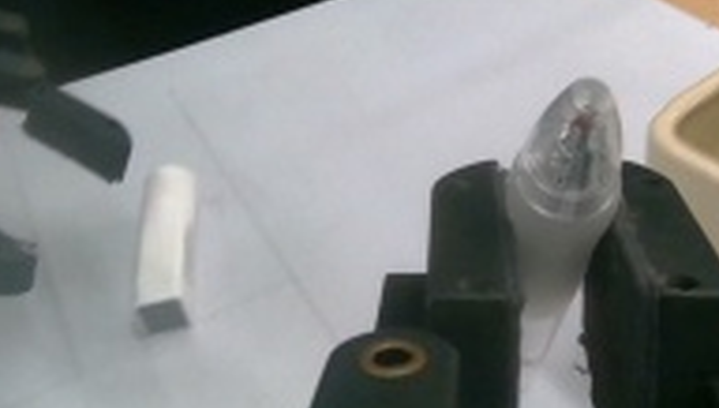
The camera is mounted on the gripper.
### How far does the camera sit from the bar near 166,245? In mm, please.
365 mm

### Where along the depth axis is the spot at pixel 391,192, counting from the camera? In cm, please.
39.9 cm

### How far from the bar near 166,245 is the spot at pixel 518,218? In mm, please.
290 mm

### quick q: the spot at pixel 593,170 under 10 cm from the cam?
Yes

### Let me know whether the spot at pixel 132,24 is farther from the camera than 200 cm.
No

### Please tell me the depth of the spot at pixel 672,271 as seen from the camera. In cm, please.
7.6 cm

